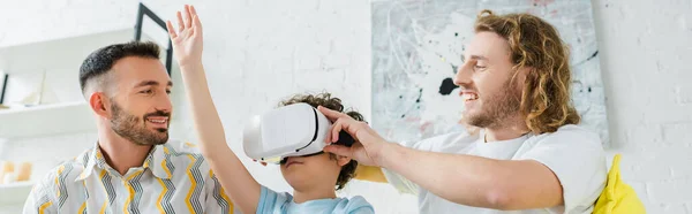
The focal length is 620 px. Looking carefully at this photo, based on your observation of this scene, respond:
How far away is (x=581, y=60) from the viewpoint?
2.09 metres

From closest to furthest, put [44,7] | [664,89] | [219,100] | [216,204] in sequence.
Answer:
[216,204]
[664,89]
[219,100]
[44,7]

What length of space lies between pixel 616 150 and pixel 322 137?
118 cm

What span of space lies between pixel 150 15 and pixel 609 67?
1676 millimetres

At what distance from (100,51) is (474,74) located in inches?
43.0

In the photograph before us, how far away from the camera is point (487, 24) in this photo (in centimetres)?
140

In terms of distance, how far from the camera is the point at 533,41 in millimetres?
1355

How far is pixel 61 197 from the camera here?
1543 millimetres

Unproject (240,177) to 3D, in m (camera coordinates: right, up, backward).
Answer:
(-0.23, -0.16, -1.36)

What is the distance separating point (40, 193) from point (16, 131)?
3.87 ft

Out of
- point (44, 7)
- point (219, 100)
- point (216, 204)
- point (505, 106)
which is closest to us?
point (505, 106)

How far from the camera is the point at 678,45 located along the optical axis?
6.71ft

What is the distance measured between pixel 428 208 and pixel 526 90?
34cm

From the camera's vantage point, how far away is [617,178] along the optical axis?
123 cm

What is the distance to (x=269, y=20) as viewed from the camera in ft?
8.14

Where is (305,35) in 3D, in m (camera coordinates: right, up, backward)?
(-0.16, 0.28, -2.41)

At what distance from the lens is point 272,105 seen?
2.33m

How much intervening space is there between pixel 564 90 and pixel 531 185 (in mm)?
373

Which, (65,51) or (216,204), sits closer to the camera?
(216,204)

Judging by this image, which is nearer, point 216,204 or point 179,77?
point 216,204

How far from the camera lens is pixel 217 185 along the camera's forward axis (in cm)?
158

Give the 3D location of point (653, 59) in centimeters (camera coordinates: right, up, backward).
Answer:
(101, 16, -205)

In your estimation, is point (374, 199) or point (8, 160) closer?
point (374, 199)
